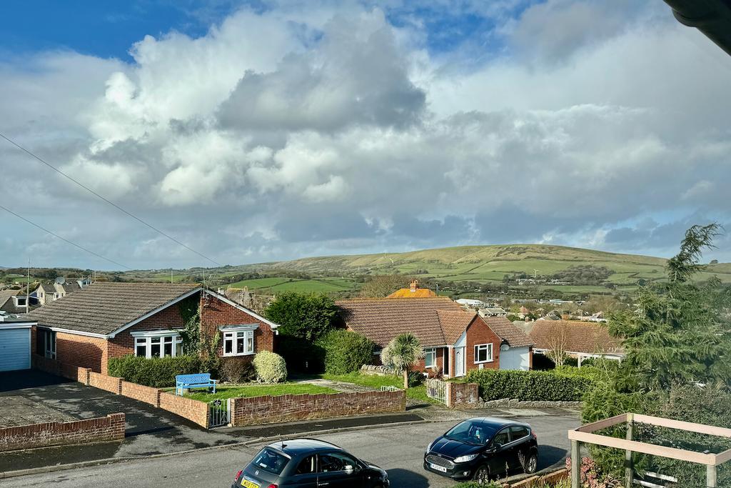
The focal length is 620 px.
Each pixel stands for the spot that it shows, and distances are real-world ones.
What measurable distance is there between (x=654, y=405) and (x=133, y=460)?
14.0 metres

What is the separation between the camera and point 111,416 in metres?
19.2

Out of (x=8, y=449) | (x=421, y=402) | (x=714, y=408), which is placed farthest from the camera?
(x=421, y=402)

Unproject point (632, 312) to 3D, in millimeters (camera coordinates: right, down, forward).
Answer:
(6797, 1747, 15797)

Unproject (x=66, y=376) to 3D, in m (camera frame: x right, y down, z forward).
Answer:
(-14.88, 6.61, 30.86)

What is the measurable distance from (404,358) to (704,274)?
19.4 m

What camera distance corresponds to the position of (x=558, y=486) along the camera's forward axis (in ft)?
50.6

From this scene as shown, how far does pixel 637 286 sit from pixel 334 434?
11.5 metres

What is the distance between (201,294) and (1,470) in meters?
17.2

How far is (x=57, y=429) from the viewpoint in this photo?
59.7ft

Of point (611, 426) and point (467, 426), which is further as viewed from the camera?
point (467, 426)

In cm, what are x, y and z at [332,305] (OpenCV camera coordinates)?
(-213, 394, 3978)

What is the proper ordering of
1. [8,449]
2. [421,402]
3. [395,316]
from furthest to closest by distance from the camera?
[395,316] → [421,402] → [8,449]

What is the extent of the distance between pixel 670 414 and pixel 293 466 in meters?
8.90

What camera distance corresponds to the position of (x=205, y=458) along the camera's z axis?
59.5 ft

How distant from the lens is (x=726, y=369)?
557 inches

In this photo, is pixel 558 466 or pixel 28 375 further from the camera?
pixel 28 375

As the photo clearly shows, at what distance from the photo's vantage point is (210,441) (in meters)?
19.9

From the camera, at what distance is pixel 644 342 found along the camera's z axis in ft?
49.8

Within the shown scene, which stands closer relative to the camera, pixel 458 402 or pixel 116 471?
pixel 116 471

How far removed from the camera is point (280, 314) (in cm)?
3903

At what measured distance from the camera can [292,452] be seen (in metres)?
13.2

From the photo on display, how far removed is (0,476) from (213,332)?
57.0ft
